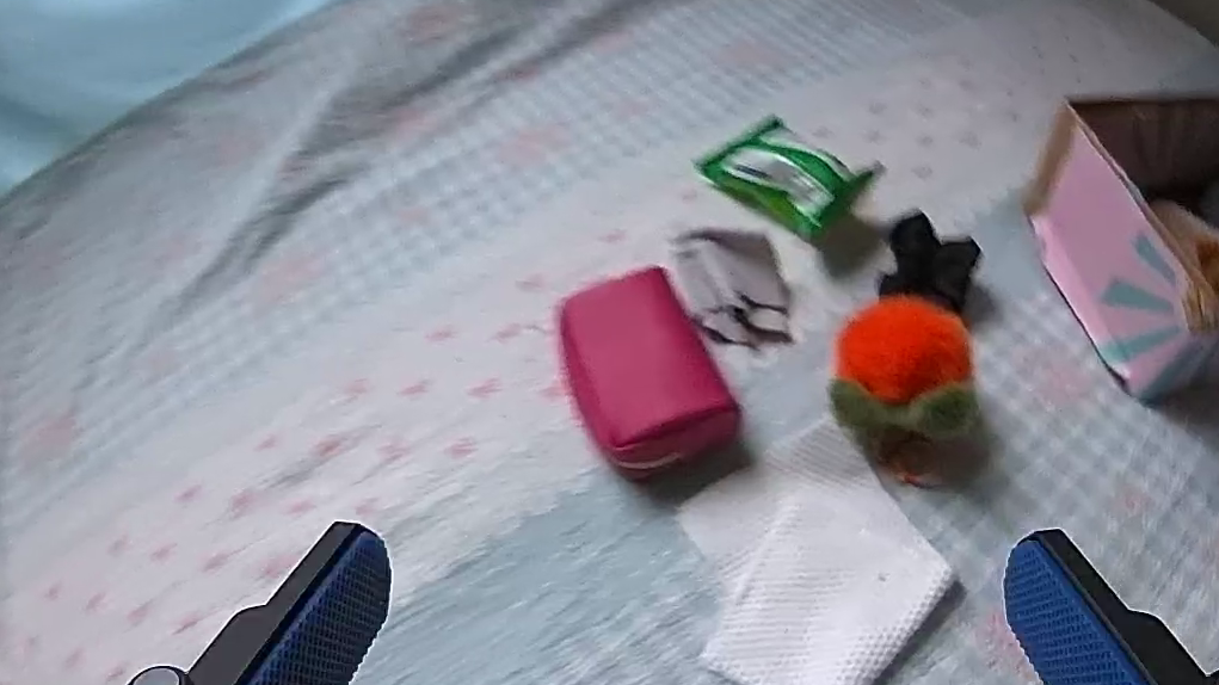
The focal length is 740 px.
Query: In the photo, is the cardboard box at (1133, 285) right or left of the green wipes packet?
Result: right
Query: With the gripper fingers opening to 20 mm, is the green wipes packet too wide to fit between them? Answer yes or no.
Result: yes
